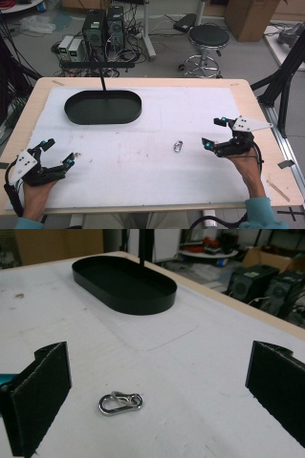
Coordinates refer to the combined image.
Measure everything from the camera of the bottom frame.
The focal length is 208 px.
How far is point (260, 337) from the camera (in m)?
0.338
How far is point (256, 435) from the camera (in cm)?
20.3
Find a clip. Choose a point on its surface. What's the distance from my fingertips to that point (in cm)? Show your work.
Where the fingertips would meet: pixel (152, 355), depth ≈ 11.2 cm
Clip: pixel (120, 403), depth ≈ 22.9 cm
Ahead = object depth - fingertip depth = 22.9 - 11.2 = 11.7 cm
Right of the fingertips ≈ -2.6 cm
Down from the fingertips ≈ 6.0 cm
Total distance = sqrt(ahead^2 + right^2 + down^2) = sqrt(11.7^2 + (-2.6)^2 + 6.0^2) = 13.4 cm
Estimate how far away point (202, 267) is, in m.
2.630
